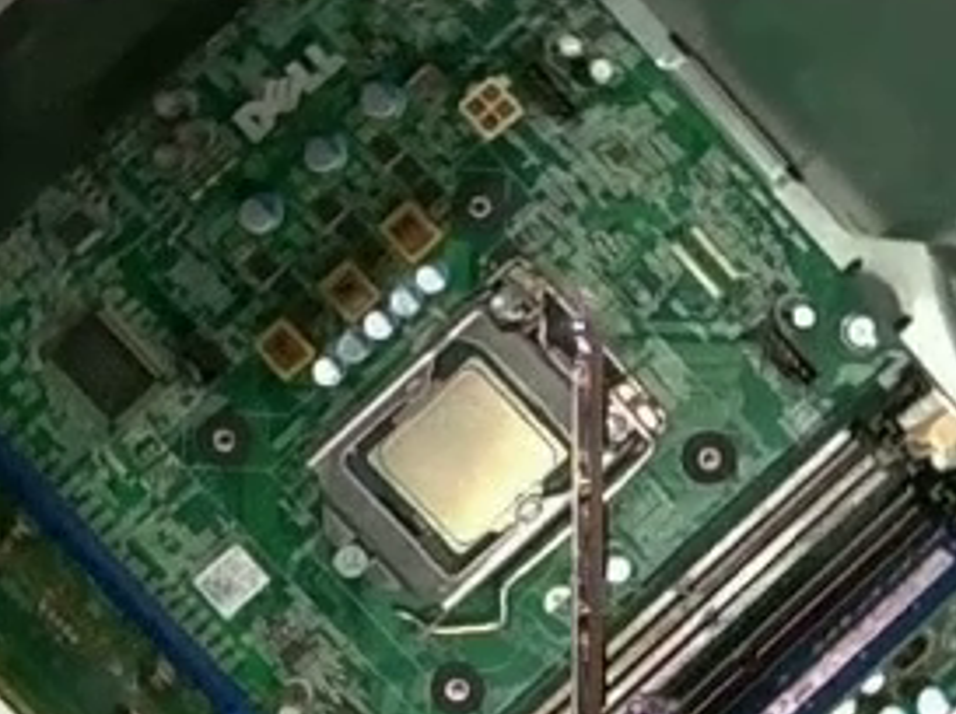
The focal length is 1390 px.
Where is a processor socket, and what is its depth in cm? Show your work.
Position in the image: (449, 474)
Endpoints: (373, 554), (569, 368)
Size in the image = sqrt((569 - 373)^2 + (554 - 368)^2) = 270 px
True size ≈ 5.8 cm
Distance from the camera = focal length * true size / size in the image = 1390 * 5.8 / 270 = 29.9 cm
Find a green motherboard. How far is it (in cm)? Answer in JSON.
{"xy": [190, 463], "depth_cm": 30.3}
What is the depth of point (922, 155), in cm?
23.1
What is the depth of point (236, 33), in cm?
30.0
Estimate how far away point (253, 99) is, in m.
0.301
